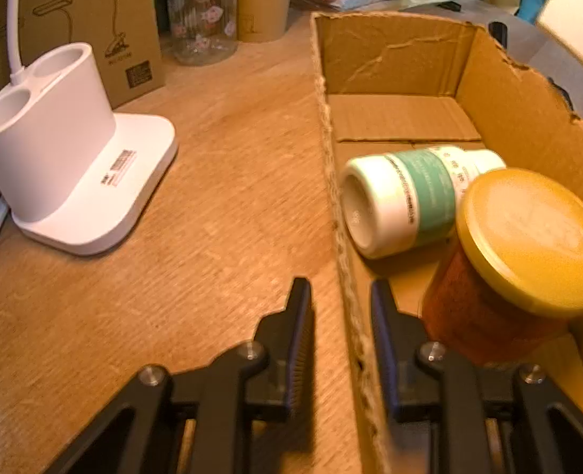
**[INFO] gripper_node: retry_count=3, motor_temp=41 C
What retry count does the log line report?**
The log line reports a retry count of 3.

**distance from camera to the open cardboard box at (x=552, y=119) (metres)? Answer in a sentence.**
The open cardboard box at (x=552, y=119) is at a depth of 0.118 m.

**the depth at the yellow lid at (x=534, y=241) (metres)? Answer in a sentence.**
Relative to the camera, the yellow lid at (x=534, y=241) sits at a depth of 0.071 m.

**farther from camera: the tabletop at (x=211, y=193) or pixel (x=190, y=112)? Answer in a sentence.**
From the camera's viewpoint, the farther of the tabletop at (x=211, y=193) and pixel (x=190, y=112) is pixel (x=190, y=112).

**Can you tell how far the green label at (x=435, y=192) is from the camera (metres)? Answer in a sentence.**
The depth of the green label at (x=435, y=192) is 0.115 m.

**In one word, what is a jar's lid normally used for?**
Sealing

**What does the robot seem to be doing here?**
The gripper seems to be reaching to grasp the side wall of an open cardboard box.

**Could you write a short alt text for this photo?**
A black two-fingered gripper straddles the edge of a cardboard box holding a bottle and a jar on a wooden surface.

